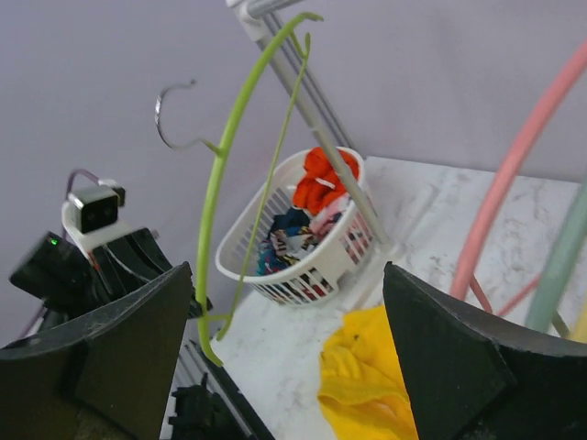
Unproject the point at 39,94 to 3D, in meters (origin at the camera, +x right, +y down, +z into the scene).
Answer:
(-0.472, -0.236, 0.664)

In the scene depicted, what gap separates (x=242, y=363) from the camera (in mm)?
816

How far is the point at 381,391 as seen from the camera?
0.525m

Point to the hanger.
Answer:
[225, 156]

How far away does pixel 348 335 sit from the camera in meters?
0.673

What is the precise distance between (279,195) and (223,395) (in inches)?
20.18

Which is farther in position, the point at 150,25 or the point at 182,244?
the point at 182,244

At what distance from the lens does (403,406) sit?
0.514 meters

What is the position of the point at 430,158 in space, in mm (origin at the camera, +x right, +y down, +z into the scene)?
(350, -158, 900)

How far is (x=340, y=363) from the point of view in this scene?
1.989ft

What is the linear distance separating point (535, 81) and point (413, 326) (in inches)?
25.14

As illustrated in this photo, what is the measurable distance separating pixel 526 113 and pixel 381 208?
14.41 inches

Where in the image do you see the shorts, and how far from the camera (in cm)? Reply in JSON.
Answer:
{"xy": [367, 376], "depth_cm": 58.6}

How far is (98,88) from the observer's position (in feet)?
2.342

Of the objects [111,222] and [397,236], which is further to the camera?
[397,236]

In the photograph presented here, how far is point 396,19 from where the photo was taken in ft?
2.173

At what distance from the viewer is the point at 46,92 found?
669mm

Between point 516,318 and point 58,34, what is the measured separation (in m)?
0.939

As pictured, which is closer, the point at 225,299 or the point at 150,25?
the point at 150,25
